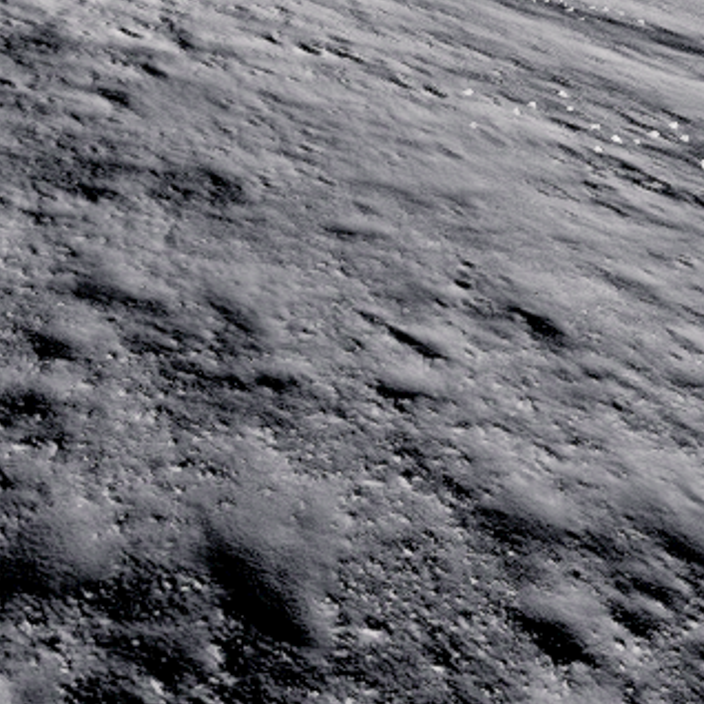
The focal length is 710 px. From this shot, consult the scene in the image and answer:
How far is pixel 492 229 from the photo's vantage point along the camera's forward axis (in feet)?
40.5

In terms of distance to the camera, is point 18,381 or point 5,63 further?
point 5,63

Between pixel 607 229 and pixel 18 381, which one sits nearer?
pixel 18 381

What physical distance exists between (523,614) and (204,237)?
7058 mm

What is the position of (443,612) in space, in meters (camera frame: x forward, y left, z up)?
(5.94, -0.79, -2.10)

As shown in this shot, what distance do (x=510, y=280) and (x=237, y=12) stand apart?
51.8 ft

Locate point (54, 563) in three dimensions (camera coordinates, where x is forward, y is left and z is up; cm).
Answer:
(600, 216, -155)

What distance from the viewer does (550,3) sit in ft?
121

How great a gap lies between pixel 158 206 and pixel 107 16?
1117cm

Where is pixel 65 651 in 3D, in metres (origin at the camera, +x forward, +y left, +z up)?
(5.42, 1.86, -1.99)

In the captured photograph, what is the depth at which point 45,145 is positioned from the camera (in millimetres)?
12697

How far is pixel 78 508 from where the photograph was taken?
646 cm

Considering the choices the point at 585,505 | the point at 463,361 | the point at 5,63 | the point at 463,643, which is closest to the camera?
the point at 463,643

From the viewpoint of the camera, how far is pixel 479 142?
52.5 feet

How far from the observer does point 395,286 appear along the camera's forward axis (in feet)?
33.6

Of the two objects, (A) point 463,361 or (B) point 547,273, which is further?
(B) point 547,273

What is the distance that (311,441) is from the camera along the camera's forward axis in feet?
24.5

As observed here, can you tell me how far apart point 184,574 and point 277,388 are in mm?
2521

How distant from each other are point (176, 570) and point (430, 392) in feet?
11.3

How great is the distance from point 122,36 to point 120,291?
11.9 m

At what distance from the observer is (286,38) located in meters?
20.7

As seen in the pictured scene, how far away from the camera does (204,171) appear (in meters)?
12.7

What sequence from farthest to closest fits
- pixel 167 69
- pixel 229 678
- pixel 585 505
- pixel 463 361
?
pixel 167 69
pixel 463 361
pixel 585 505
pixel 229 678
